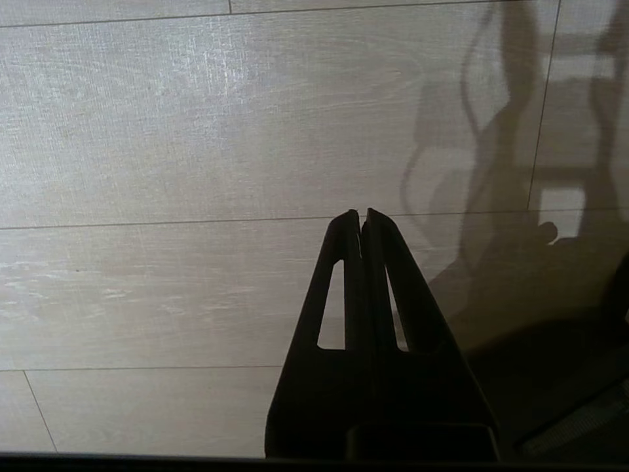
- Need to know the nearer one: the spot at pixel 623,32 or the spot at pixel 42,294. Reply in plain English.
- Depth-wise, of the spot at pixel 623,32 and the spot at pixel 42,294, the nearer is the spot at pixel 623,32.
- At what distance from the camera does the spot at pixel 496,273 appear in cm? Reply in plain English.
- The spot at pixel 496,273 appears at a camera distance of 46.7 cm.
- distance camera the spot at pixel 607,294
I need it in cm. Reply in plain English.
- The z-distance from the camera to the spot at pixel 607,294 is 47.1 cm.
